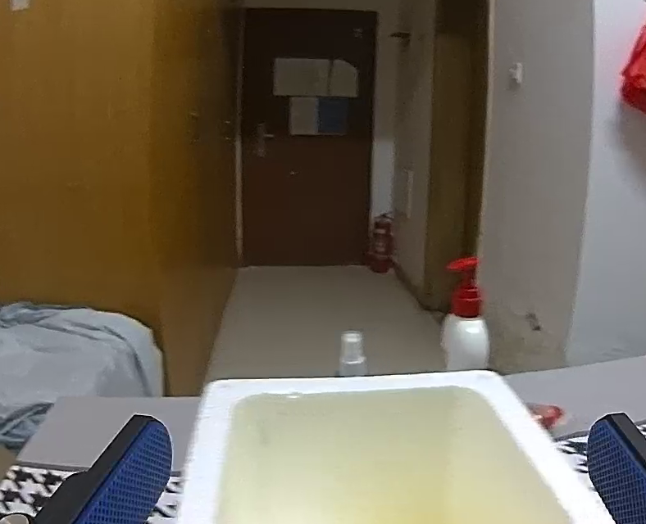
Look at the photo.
The estimated depth of point 415,464 from the camera is 29.7 cm.
The distance separating point 634,472 and point 38,374 is roughly 130.2 cm.
In this image, the depth of point 194,248 is roughly 206.5 cm.
The vector from point 194,248 to point 415,464 has a length of 187.4 cm.
Of the two, point 519,269 and point 108,33, the one nearest the camera is point 108,33.
The extra depth of point 38,374 over point 174,405 is 52.8 cm.
The estimated depth of point 634,472 from the camera is 7.9 cm.
